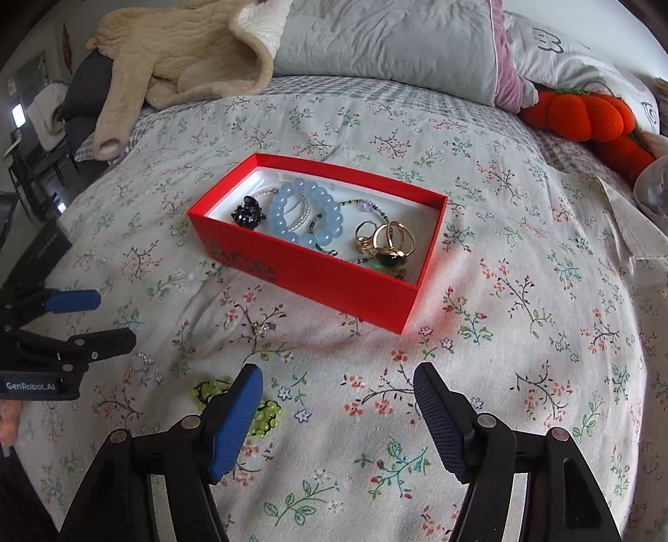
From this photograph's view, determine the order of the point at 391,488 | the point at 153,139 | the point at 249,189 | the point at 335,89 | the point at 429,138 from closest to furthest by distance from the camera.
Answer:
the point at 391,488 → the point at 249,189 → the point at 429,138 → the point at 335,89 → the point at 153,139

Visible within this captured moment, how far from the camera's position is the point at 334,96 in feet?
1.352

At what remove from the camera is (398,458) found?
0.125 meters

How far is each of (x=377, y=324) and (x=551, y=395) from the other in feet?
0.472

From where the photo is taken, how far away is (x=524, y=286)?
0.647ft

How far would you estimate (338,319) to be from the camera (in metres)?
0.188

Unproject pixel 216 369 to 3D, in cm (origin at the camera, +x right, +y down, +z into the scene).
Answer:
(-7.9, 6.4, 16.1)

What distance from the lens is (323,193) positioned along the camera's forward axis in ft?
0.690

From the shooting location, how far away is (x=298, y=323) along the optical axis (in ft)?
0.612

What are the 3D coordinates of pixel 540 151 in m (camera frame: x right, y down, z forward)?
(0.402, -0.249, 0.387)

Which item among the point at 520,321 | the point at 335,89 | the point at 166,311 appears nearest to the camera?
the point at 520,321

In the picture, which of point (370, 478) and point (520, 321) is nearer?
point (370, 478)

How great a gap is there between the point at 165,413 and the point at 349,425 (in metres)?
0.126

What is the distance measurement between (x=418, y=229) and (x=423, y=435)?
0.136m

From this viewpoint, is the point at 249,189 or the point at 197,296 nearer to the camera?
the point at 197,296

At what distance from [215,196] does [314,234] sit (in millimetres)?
96

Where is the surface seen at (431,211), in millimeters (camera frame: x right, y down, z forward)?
(73, -46, 193)

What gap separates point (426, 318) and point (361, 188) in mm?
113

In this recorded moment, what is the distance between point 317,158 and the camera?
0.361m

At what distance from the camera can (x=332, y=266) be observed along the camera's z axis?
15.4 centimetres

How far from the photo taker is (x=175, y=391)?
0.154 m

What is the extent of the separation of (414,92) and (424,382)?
2.097ft

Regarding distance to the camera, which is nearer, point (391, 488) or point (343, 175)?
point (391, 488)
